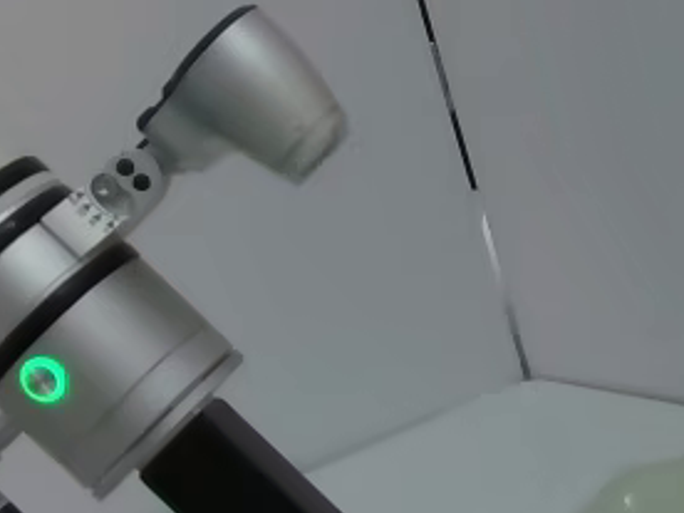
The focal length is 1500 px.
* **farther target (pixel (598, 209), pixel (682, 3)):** pixel (598, 209)
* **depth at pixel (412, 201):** 92.2 cm
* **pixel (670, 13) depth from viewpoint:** 71.2 cm
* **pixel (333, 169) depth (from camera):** 90.1 cm
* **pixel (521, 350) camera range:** 95.3 cm
